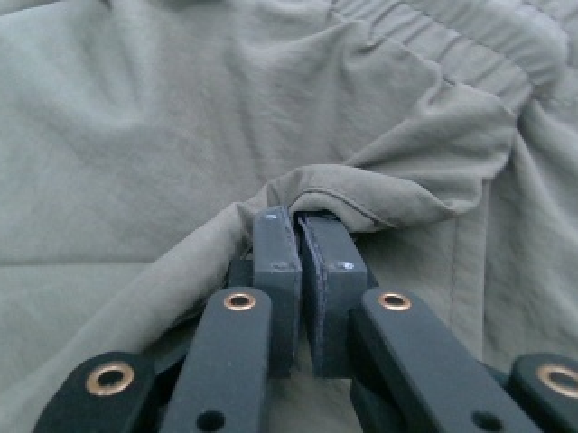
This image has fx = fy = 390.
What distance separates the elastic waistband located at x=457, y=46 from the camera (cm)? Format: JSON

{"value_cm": 14.9}

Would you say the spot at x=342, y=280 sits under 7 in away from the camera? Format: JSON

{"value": true}

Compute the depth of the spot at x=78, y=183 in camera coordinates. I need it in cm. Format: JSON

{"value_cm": 13.3}

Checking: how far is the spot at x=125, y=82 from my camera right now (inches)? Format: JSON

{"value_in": 6.2}

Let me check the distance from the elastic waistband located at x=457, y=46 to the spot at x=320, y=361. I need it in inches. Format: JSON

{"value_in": 5.0}

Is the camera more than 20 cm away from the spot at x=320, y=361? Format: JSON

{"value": false}

